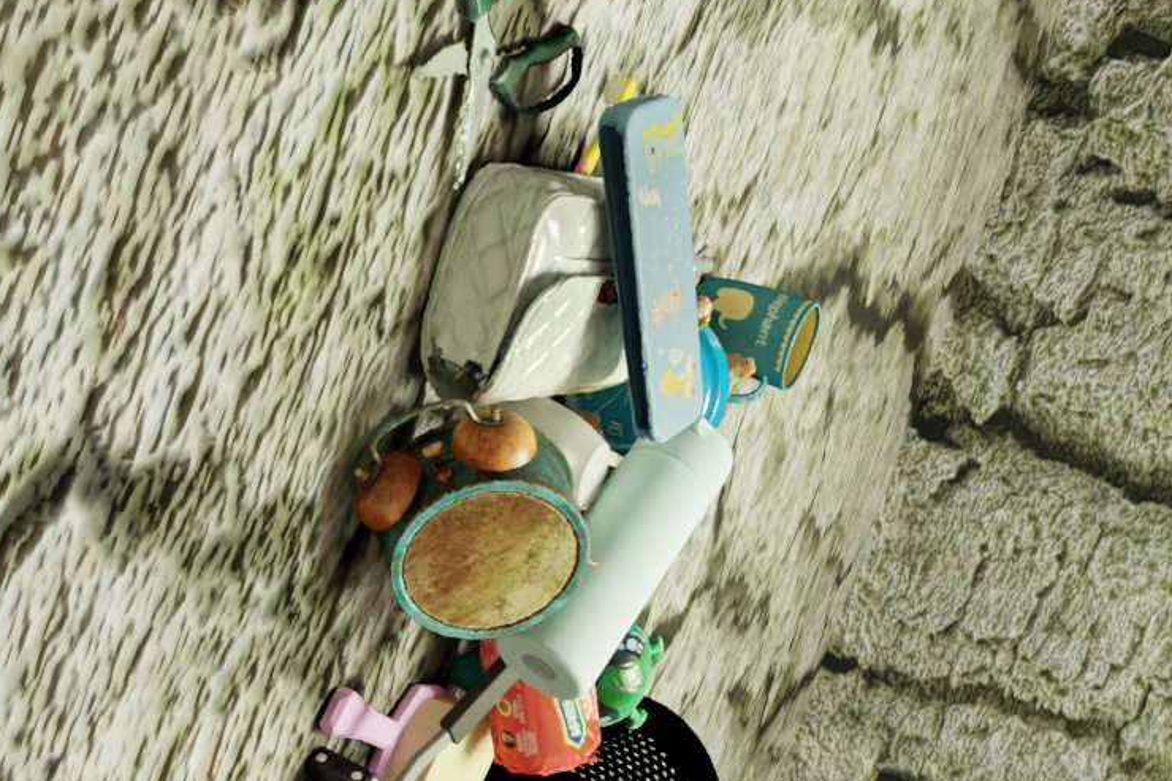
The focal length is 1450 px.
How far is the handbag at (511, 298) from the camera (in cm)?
88.2
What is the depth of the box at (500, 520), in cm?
96.7
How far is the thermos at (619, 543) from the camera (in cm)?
93.0
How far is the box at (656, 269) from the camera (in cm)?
86.8
